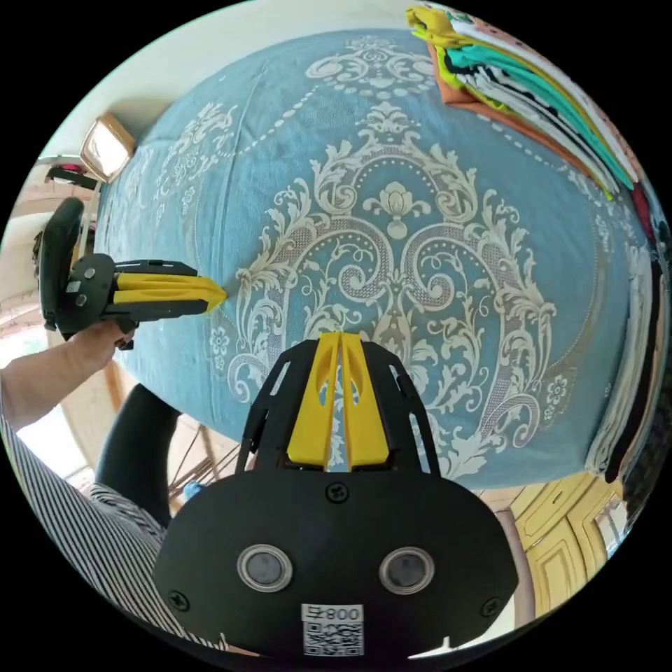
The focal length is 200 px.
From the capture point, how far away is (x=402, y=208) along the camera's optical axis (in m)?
0.154

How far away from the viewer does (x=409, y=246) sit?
16.0cm

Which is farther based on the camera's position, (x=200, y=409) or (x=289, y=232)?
(x=200, y=409)

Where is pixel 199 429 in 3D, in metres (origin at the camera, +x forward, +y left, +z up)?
(1.097, 0.981, -0.621)

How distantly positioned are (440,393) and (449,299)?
9.0 cm

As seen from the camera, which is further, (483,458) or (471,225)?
(483,458)

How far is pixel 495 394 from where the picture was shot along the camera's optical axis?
157mm

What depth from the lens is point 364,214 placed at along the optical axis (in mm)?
164

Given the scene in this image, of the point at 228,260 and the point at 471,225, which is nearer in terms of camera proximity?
the point at 471,225

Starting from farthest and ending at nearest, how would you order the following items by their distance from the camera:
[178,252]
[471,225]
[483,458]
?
[178,252] > [483,458] > [471,225]

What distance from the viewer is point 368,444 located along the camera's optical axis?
2.49 inches

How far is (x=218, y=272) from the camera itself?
21.8cm

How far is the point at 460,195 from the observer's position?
0.446ft

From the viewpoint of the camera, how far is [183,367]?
260 mm

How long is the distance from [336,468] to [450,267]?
250mm

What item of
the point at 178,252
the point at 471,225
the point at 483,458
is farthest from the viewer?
the point at 178,252

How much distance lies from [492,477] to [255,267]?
1.300 ft

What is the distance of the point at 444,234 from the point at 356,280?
9.5 cm

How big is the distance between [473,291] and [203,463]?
1.676m

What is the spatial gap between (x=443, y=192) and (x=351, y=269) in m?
0.122

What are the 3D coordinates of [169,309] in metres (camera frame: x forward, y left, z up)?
(0.150, 0.167, 0.031)

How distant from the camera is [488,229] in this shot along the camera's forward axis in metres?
0.136

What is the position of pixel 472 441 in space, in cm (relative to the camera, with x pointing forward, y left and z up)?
(17.0, -14.6, -11.0)
